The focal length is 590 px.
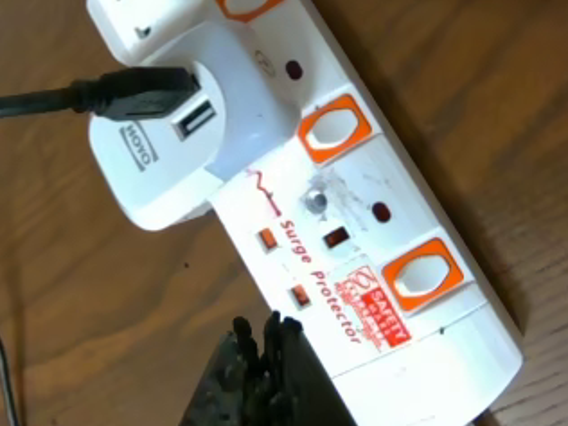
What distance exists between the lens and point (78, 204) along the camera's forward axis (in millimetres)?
267

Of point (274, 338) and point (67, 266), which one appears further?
point (67, 266)

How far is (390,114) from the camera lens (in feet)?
0.68

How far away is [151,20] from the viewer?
0.666ft

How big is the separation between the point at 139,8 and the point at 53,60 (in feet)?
0.26

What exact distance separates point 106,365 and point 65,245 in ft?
0.20

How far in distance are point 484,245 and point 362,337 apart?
5.1 cm

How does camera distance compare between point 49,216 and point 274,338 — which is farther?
point 49,216

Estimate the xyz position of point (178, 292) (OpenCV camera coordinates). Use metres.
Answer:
(-0.046, 0.034, 0.252)

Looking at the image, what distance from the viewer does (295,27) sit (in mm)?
192

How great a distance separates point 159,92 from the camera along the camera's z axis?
15.3 cm

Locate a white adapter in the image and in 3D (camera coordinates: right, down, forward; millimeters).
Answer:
(153, 141), at (-40, -22, 175)

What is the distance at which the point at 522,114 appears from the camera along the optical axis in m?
0.19

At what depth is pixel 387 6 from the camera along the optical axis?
201 millimetres

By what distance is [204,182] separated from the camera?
17.4 centimetres

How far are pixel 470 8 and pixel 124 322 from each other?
7.62 inches

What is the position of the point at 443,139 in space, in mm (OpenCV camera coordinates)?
(54, -25, 201)
